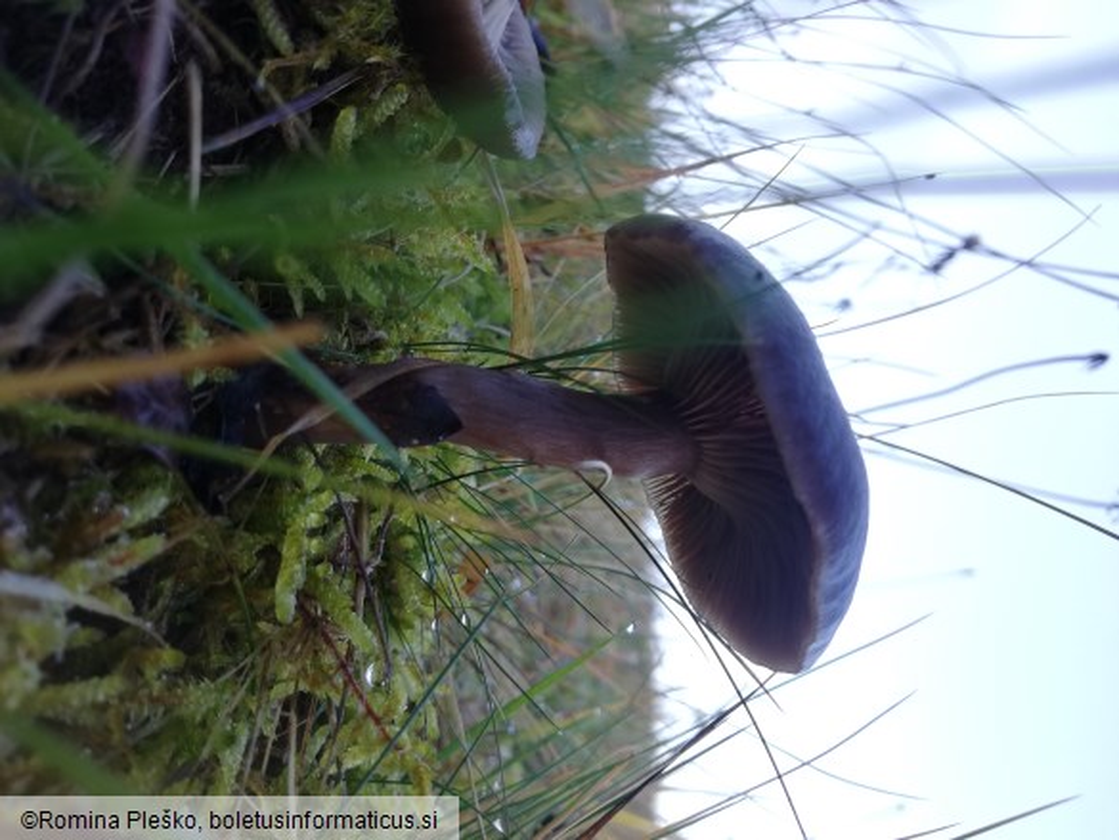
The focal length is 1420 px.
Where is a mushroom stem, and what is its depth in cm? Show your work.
Pixel: (502, 418)
Edge pixels: (261, 395), (689, 437)
Span in the image = sqrt((689 - 261)**2 + (437 - 395)**2) = 430 px
Real span ~ 5.7 cm
Depth = focal length * real span / span in the image = 1420 * 5.7 / 430 = 18.8 cm
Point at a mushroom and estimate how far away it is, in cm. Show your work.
Pixel: (676, 435)
Edge pixels: (274, 383), (865, 515)
Span in the image = sqrt((865 - 274)**2 + (515 - 383)**2) = 606 px
Real span ~ 8.0 cm
Depth = focal length * real span / span in the image = 1420 * 8.0 / 606 = 18.7 cm
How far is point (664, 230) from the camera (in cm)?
18.1
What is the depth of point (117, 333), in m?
0.162
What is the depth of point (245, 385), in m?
0.175
